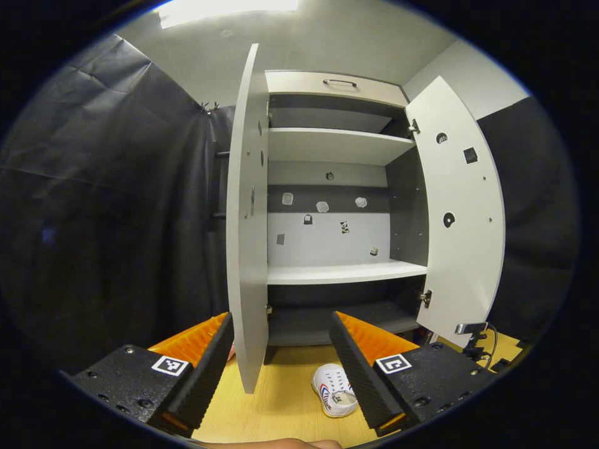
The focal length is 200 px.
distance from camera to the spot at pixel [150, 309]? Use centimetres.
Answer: 54.7
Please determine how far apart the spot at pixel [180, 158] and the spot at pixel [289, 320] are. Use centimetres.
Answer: 97.7
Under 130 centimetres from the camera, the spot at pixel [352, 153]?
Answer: yes
